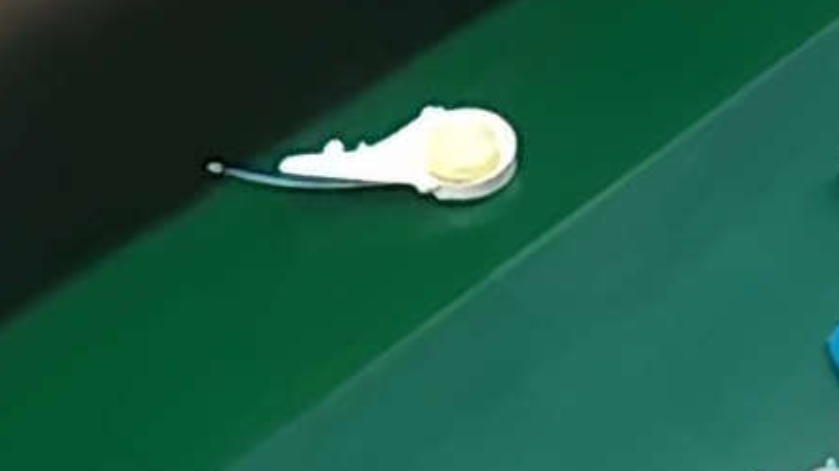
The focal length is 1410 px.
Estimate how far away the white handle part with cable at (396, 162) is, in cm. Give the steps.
Endpoints: (208, 163), (517, 162)
Physical span ~ 13.1 cm
Span in the image = sqrt((517 - 208)**2 + (163 - 162)**2) = 309 px
Distance = focal length * physical span / span in the image = 1410 * 13.1 / 309 = 59.8 cm
